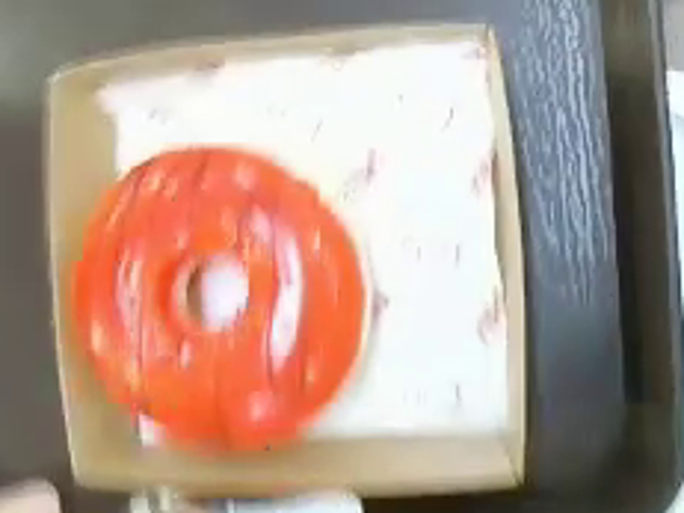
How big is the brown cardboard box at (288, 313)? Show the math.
True span ≈ 13.2 cm
Edge pixels: (275, 38), (298, 492)
Apparent span = √((298 - 275)² + (492 - 38)²) = 455 px
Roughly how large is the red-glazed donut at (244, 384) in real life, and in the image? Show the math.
True span ≈ 8.1 cm
Edge pixels: (142, 414), (298, 179)
Apparent span = √((298 - 142)² + (414 - 179)²) = 282 px
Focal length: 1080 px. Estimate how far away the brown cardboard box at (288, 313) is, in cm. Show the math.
Depth = focal length × true span / apparent span = 1080 × 13.2 / 455 = 31.3 cm
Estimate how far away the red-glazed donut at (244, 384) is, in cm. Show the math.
Depth = focal length × true span / apparent span = 1080 × 8.1 / 282 = 31.0 cm
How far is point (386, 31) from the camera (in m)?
0.300
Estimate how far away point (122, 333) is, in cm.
29.2
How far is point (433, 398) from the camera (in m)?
0.301
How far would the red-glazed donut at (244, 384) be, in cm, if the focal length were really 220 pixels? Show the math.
Depth = focal length × true span / apparent span = 220 × 8.1 / 282 = 6.3 cm
